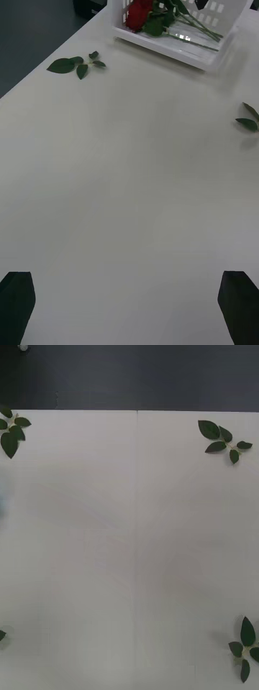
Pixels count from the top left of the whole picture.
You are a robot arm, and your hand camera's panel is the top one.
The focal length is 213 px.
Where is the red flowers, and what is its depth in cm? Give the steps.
Pixel: (138, 13)
Opposite edges: (128, 8), (147, 17)
Span in the image = √((147 − 128)² + (17 − 8)²) = 21 px
True span ≈ 6.2 cm
Depth = focal length × true span / span in the image = 213 × 6.2 / 21 = 62.9 cm
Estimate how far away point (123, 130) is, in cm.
49.5
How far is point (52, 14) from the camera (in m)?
2.091
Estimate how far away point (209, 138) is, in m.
0.501
